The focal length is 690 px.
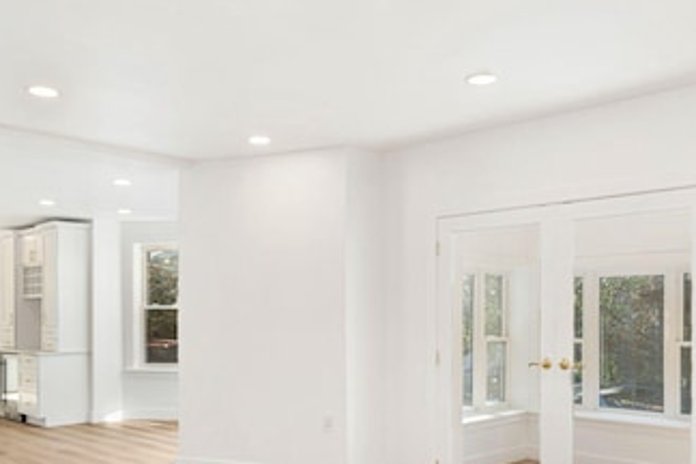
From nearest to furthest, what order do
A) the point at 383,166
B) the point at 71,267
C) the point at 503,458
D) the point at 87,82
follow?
the point at 87,82
the point at 503,458
the point at 383,166
the point at 71,267

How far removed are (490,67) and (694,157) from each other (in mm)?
1286

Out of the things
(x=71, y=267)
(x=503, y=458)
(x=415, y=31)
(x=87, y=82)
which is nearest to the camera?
(x=415, y=31)

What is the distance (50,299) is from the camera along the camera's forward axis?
8683mm

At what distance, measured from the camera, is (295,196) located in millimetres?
5360

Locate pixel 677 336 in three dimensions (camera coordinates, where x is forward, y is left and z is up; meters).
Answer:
(3.89, -1.85, -0.60)

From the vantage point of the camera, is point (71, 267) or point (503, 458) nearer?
point (503, 458)

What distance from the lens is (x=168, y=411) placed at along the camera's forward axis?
27.9ft

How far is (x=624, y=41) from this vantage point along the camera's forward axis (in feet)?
11.0

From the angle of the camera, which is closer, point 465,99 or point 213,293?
point 465,99

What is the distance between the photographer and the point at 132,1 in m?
2.93

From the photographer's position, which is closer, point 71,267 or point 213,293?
point 213,293

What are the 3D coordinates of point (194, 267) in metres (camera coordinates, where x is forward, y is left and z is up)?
(5.62, 1.25, -0.30)

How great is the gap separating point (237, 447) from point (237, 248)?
1.58 meters

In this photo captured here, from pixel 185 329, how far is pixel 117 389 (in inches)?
141

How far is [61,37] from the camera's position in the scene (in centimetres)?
328

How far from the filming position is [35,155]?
5528 mm

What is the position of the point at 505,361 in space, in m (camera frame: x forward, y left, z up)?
(4.58, -1.05, -0.88)

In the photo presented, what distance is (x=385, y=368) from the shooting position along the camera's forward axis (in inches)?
208

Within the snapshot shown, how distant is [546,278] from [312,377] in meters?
1.86

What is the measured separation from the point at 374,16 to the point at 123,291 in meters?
6.74

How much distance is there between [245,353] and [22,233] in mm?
5625

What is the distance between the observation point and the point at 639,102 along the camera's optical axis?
164 inches
